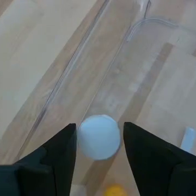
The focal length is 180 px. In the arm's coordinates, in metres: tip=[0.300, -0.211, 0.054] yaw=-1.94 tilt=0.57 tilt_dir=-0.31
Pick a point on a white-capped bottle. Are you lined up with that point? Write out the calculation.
White-capped bottle: pixel (98, 137)
Spot straight below the gripper: (98, 130)
Error right in the picture ≈ -0.001 m
Error up in the picture ≈ -0.004 m
Picture right, in the arm's axes = (cos(yaw), sin(yaw)) = (cos(-1.94), sin(-1.94)) = (-0.361, -0.933)
Picture up, in the arm's axes = (-sin(yaw), cos(yaw)) = (0.933, -0.361)
Move = error right * picture right + error up * picture up = -0.001 * (-0.361, -0.933) + (-0.004) * (0.933, -0.361) = (-0.003, 0.002) m
New position = tip + move = (0.300, -0.211) + (-0.003, 0.002) = (0.297, -0.209) m
Length of the move = sqrt((-0.003)^2 + 0.002^2) = 0.004 m
Lined up (within 0.02 m)? 0.004 < 0.02, so yes
